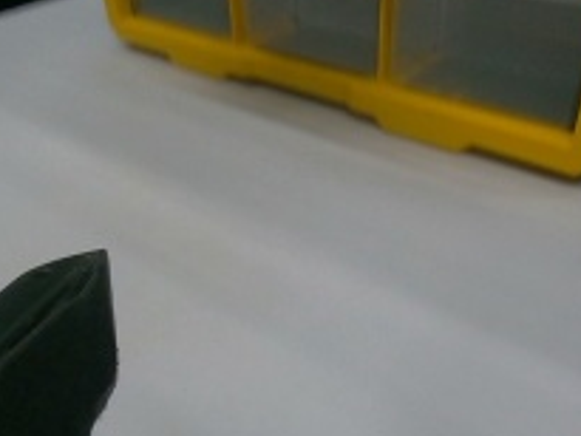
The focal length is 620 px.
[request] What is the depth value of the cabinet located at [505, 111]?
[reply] 33.7 cm
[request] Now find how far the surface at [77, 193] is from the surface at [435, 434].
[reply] 23.0 cm
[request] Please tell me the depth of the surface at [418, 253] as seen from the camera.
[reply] 28.3 cm
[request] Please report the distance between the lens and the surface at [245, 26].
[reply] 43.3 cm
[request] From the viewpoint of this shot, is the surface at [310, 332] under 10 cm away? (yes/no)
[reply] No
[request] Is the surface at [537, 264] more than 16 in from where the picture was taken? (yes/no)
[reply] No
